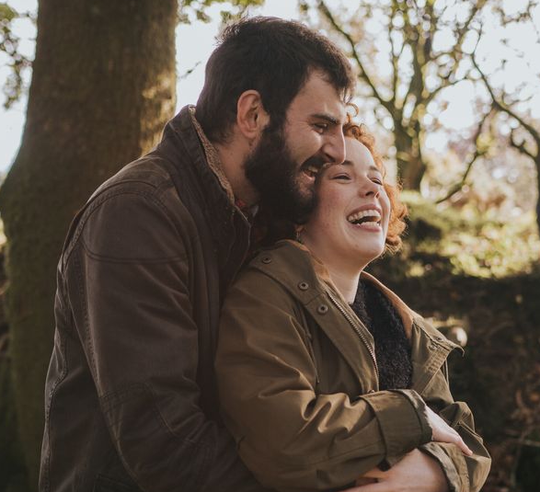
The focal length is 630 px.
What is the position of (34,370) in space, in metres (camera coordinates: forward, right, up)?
(4.10, -1.53, -0.81)

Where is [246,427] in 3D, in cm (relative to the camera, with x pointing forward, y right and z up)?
(206, -8, -59)

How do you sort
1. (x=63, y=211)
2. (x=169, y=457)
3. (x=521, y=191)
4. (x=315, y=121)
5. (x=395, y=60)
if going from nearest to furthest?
(x=169, y=457)
(x=315, y=121)
(x=63, y=211)
(x=395, y=60)
(x=521, y=191)

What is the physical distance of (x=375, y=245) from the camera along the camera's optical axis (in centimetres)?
274

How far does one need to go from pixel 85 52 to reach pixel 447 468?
3144 millimetres

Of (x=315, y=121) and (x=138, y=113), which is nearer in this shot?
(x=315, y=121)

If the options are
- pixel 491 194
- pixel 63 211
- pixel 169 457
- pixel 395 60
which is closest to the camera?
pixel 169 457

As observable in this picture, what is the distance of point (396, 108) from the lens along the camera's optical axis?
1050 centimetres

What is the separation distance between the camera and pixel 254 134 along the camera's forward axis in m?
2.67

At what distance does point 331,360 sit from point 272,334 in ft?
1.02

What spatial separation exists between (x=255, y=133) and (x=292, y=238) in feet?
1.64

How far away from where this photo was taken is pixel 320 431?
201cm

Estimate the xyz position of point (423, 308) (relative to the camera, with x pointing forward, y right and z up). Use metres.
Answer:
(6.43, 1.57, -0.64)

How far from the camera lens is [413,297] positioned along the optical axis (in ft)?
21.6

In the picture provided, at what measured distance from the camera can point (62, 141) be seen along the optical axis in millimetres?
3897

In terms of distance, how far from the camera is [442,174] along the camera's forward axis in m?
15.9

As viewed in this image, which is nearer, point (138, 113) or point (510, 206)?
point (138, 113)

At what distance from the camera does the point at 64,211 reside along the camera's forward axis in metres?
3.92

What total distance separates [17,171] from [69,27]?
967 mm

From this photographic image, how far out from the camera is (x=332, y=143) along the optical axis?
2823 mm

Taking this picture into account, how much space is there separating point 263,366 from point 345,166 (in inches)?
45.7

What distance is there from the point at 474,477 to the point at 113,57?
10.2ft

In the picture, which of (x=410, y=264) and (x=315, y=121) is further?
(x=410, y=264)
